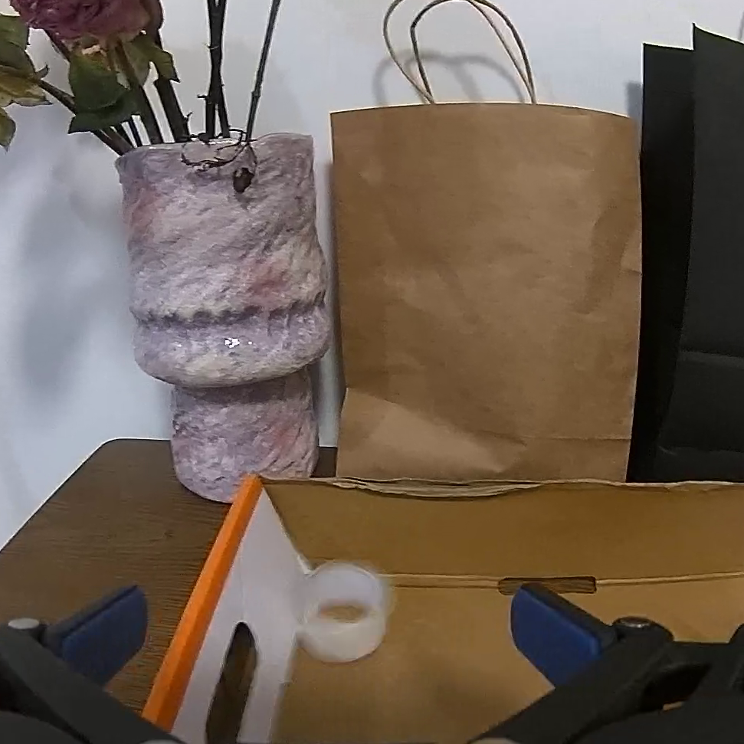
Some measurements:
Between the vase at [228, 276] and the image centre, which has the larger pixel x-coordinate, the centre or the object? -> the centre
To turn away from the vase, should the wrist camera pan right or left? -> right
